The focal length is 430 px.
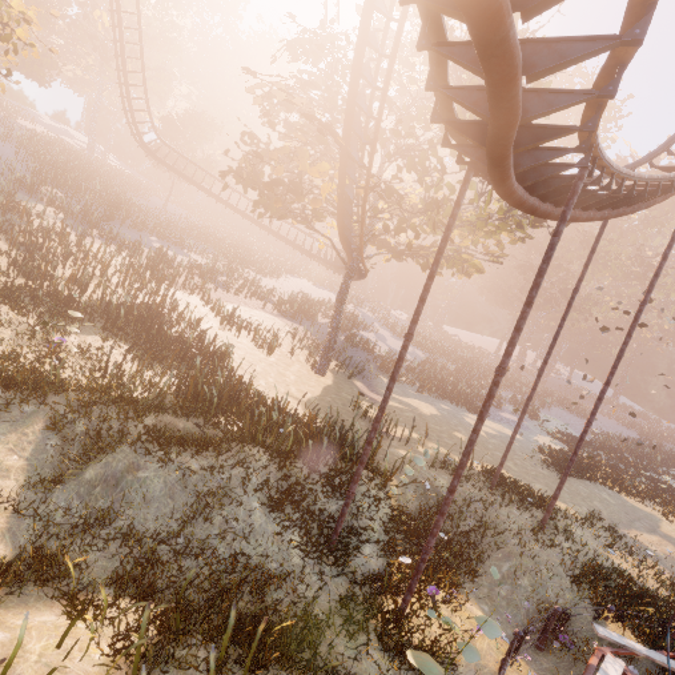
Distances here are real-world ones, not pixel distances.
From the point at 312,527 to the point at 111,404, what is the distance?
620 cm

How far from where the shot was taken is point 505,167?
21.4 feet

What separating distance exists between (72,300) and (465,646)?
1774 cm

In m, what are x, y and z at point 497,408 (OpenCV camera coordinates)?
(13.40, 6.05, 36.61)

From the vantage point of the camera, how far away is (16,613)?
6.21 metres

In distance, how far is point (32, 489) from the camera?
28.1 feet

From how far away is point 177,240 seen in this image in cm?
3840

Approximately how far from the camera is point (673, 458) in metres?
40.2

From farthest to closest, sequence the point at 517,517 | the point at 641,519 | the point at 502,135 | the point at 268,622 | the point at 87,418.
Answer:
1. the point at 641,519
2. the point at 517,517
3. the point at 87,418
4. the point at 268,622
5. the point at 502,135

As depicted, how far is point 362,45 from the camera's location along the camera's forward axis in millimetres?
13904

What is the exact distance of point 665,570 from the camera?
15383 millimetres

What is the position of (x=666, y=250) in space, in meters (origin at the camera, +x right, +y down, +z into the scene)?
(9.65, -2.51, 13.21)

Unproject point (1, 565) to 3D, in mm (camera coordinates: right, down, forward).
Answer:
(-5692, 3864, 6779)

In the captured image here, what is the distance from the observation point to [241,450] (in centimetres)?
1081

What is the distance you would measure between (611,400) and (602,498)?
65.1 metres

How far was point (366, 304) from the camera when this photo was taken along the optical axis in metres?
57.9

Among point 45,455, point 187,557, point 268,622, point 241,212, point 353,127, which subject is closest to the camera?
point 268,622

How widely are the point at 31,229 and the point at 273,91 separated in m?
13.3

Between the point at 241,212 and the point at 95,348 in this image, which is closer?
the point at 95,348

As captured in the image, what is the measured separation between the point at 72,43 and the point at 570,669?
216 ft

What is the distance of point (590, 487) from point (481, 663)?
16201 millimetres

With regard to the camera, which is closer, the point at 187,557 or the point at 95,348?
the point at 187,557

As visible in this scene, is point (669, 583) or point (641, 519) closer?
point (669, 583)
